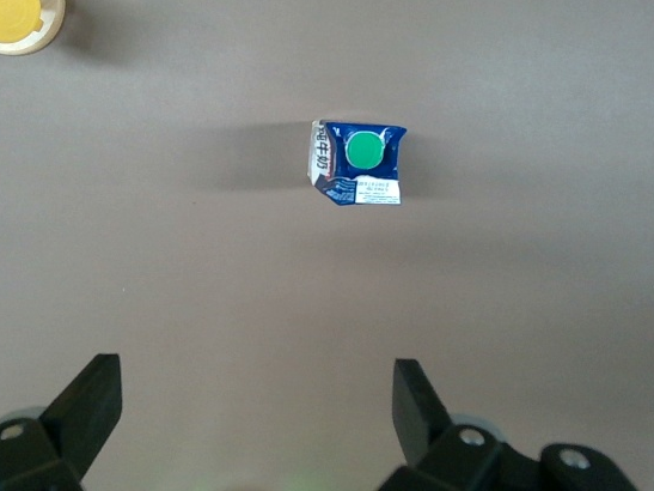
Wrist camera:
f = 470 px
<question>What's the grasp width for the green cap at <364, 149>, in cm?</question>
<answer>3.2 centimeters</answer>
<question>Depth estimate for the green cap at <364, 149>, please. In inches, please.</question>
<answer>15.4 inches</answer>
